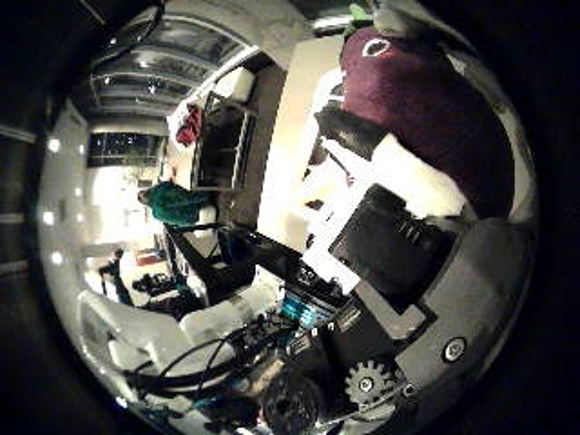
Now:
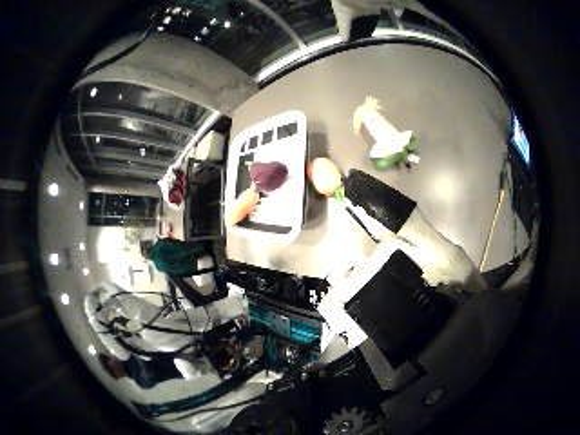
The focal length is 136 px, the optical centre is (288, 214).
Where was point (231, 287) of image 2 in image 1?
[260, 271]
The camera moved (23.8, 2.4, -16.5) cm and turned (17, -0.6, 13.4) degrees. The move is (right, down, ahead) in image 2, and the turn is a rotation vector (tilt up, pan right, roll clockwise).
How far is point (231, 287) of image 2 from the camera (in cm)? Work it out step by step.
Match in image 1: (260, 271)
Lens distortion: too large to triangulate
Estimated depth: about 56.1 cm
